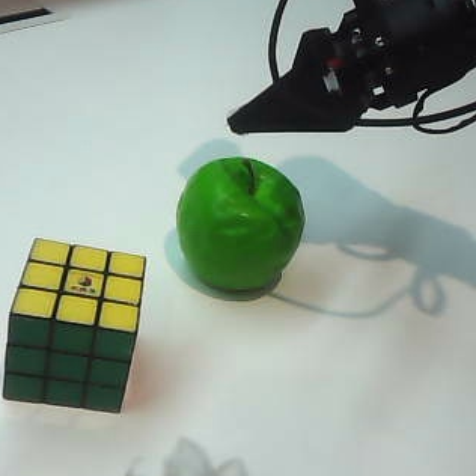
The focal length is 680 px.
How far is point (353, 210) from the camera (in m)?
0.554
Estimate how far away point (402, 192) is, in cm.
60.1
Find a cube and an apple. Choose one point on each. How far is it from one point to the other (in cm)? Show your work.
Cube: pixel (73, 320), depth ≈ 30.4 cm
Apple: pixel (240, 217), depth ≈ 39.2 cm
Difference across the image ≈ 9.1 cm
Depth difference = 39.2 - 30.4 = 8.8 cm
Distance = sqrt(difference across the image^2 + depth difference^2) = sqrt(9.1^2 + 8.8^2) = 12.7 cm
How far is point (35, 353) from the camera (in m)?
0.314
